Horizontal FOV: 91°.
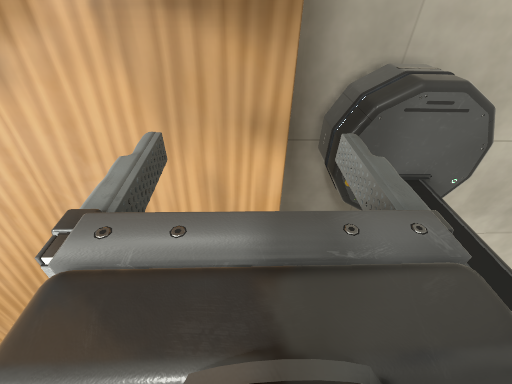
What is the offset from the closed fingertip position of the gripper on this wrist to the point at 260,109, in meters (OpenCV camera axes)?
(0.006, -0.042, 0.054)

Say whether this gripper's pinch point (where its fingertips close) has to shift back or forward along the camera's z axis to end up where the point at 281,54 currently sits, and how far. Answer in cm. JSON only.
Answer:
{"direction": "forward", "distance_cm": 2.8}

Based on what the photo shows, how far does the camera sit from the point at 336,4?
780mm

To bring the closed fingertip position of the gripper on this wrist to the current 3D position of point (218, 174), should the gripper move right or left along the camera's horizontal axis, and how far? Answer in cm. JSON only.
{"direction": "left", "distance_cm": 3.6}

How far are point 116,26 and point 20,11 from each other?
0.061 m

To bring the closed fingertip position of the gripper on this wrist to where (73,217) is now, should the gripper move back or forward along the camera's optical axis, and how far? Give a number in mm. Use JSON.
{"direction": "back", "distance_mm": 74}

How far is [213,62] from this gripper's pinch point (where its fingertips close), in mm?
82

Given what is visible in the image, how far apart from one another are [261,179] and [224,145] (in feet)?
0.175

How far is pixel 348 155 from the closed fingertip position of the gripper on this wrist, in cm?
5.8

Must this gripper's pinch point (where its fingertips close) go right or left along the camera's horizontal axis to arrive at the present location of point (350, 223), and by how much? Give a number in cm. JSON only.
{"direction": "right", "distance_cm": 3.1}

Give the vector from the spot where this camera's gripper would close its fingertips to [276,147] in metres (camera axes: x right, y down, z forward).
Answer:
(0.021, -0.013, 0.077)

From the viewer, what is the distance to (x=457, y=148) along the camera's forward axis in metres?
0.817

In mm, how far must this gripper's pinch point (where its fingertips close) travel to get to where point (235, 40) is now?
85

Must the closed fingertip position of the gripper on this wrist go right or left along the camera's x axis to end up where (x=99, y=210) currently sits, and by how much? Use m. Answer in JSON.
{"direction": "left", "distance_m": 0.055}

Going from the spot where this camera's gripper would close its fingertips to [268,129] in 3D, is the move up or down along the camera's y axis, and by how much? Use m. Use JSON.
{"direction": "up", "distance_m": 0.027}

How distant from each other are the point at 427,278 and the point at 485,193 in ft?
5.518

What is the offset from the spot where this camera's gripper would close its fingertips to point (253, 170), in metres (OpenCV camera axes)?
(-0.001, 0.007, 0.092)

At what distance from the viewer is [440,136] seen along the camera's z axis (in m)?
0.788

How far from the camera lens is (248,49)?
0.187 meters

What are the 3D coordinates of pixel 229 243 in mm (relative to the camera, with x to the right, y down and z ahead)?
(-7, 14, 69)
